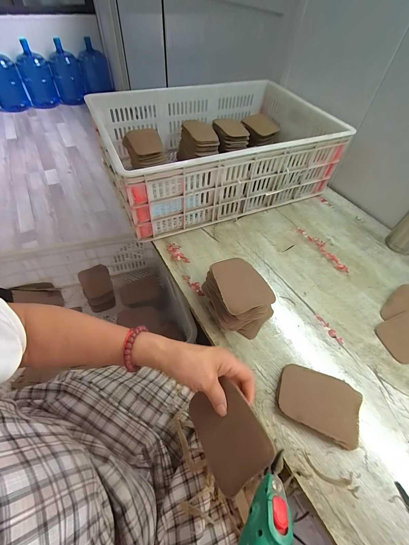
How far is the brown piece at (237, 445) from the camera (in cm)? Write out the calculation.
Opposite edges: (199, 392), (251, 479)
True size ≈ 12.5 cm
Size in pixels = √((251 − 199)² + (479 − 392)²) = 101 px
Focal length ≈ 250 px
Distance from the camera = focal length × true size ÷ size in pixels = 250 × 12.5 ÷ 101 = 30.9 cm
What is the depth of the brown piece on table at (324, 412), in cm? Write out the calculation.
Opposite edges: (278, 380), (358, 425)
True size ≈ 14.7 cm
Size in pixels = √((358 − 278)² + (425 − 380)²) = 92 px
Distance from the camera = focal length × true size ÷ size in pixels = 250 × 14.7 ÷ 92 = 39.9 cm
